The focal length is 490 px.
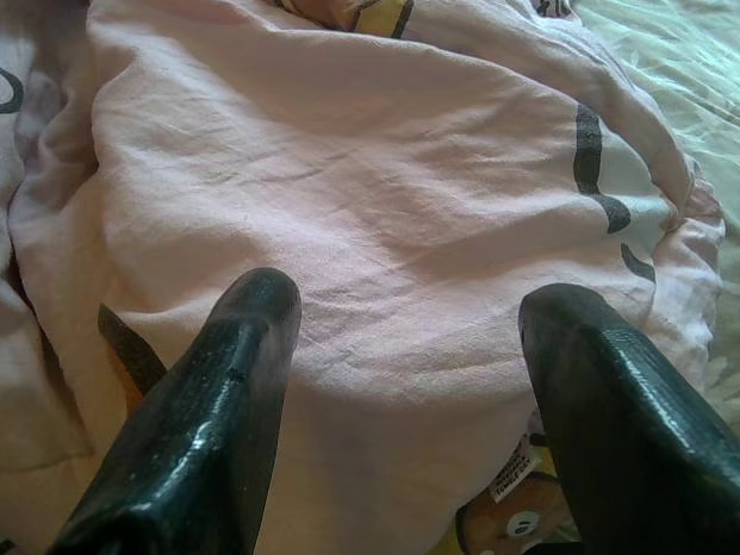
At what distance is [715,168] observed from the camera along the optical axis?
0.276 meters

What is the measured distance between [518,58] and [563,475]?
6.24 inches

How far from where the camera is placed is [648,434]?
0.059 metres

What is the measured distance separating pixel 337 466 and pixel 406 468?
2.1 centimetres

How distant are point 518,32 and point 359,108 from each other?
70 millimetres

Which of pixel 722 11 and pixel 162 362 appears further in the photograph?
pixel 722 11

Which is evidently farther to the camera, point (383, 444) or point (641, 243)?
point (641, 243)

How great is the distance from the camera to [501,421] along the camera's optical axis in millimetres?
149

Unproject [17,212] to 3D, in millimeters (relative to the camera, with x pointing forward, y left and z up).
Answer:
(194, 142, 26)

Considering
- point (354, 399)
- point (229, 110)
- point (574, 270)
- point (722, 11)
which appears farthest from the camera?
point (722, 11)

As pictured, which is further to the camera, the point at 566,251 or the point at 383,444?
the point at 566,251

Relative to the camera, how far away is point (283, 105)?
18.6 centimetres

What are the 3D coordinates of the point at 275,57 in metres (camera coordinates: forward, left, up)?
(0.190, 0.037, 0.087)

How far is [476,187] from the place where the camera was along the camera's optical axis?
0.171m

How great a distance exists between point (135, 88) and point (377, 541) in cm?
18.2

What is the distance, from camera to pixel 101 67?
7.47 inches

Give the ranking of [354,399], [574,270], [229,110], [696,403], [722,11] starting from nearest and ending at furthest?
1. [696,403]
2. [354,399]
3. [574,270]
4. [229,110]
5. [722,11]

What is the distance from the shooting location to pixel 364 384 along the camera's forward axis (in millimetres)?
140

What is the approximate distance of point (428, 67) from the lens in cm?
18.4

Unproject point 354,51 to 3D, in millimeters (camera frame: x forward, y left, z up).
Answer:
(187, 6, 89)

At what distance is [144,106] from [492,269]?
139 mm

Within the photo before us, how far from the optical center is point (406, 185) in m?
0.173

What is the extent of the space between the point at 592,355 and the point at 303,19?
195 millimetres
